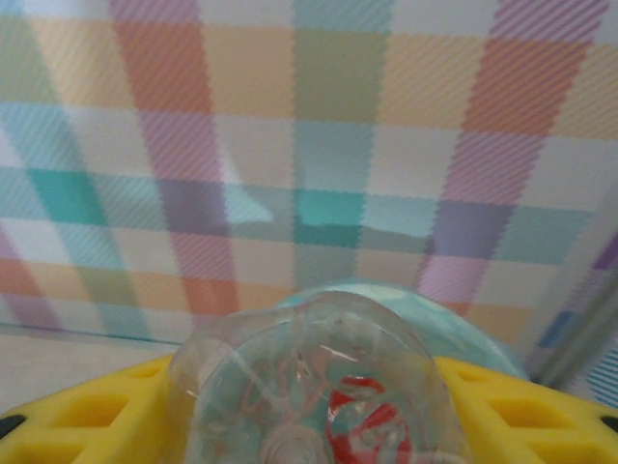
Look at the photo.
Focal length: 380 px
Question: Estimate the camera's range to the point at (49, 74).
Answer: 402 mm.

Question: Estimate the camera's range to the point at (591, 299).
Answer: 519 mm.

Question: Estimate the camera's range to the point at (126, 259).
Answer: 574 mm.

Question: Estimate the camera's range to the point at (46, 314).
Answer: 689 mm.

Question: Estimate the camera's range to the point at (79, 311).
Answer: 671 mm.

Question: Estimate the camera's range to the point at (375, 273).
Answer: 536 mm.

